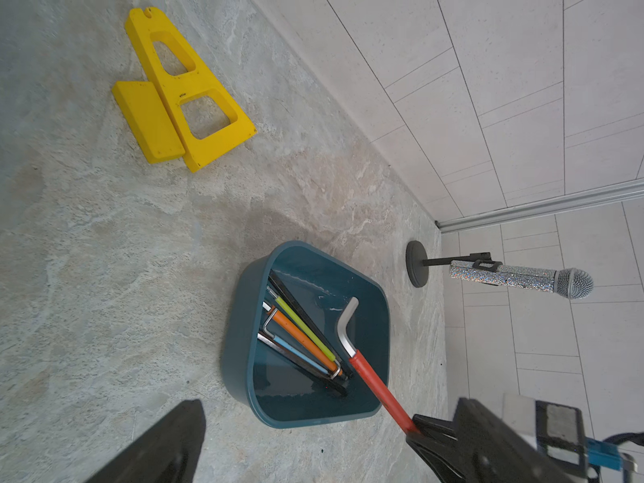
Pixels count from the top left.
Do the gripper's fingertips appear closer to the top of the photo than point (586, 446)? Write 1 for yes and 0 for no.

1

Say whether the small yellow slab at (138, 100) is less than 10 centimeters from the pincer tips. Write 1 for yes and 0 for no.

0

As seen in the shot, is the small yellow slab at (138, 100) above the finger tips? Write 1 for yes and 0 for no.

1

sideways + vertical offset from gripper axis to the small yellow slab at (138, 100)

left 16.0 centimeters, up 9.4 centimeters

